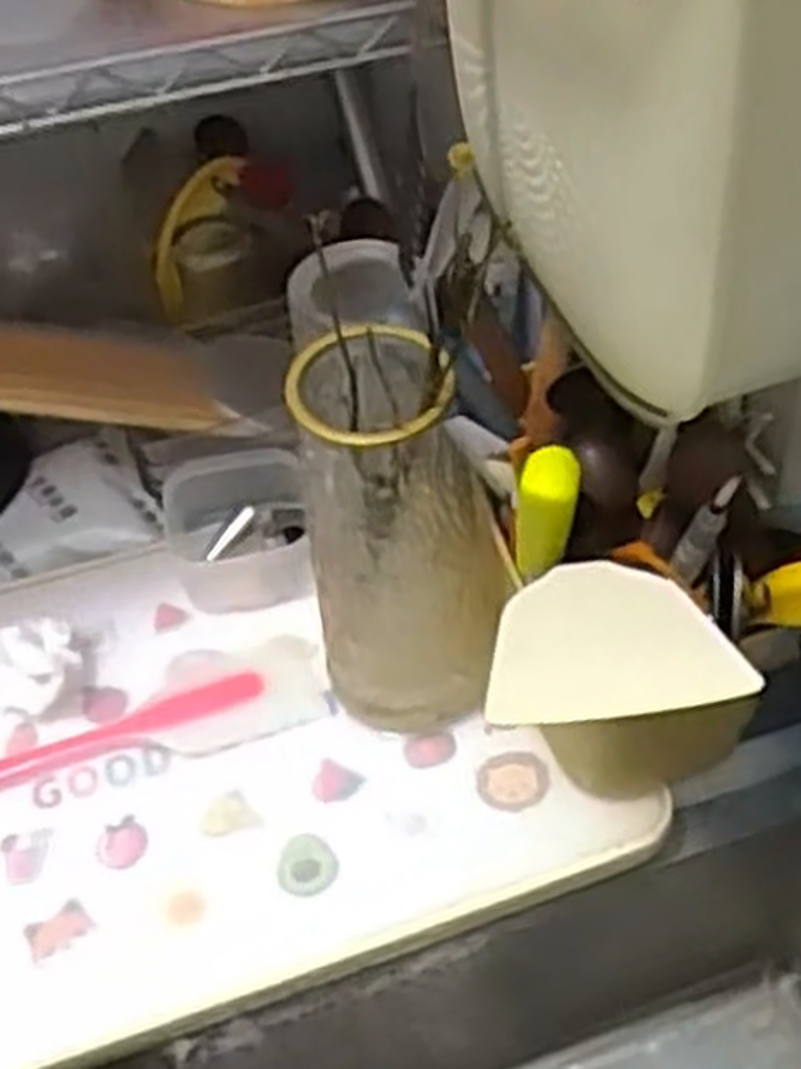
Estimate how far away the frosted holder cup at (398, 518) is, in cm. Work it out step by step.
Edges: (360, 257), (432, 732)
Physical span: about 21.7 cm
Span in the image = sqrt((432 - 360)^2 + (732 - 257)^2) = 480 px
Focal length: about 1280 px
Distance from the camera = focal length * physical span / span in the image = 1280 * 21.7 / 480 = 57.9 cm
